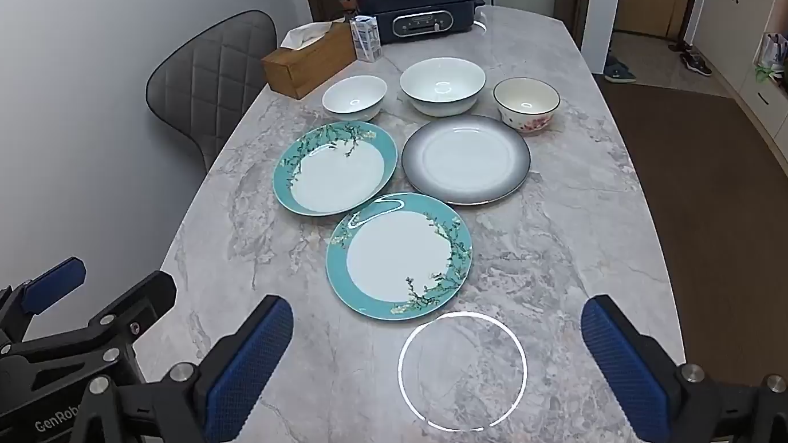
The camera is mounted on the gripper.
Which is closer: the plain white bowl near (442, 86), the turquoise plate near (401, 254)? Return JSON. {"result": "turquoise plate"}
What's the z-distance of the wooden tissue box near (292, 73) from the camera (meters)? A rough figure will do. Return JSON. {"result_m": 0.83}
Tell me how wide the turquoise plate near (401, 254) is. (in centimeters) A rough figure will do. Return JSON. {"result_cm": 23}
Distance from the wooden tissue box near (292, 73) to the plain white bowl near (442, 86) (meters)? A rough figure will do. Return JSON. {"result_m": 0.39}
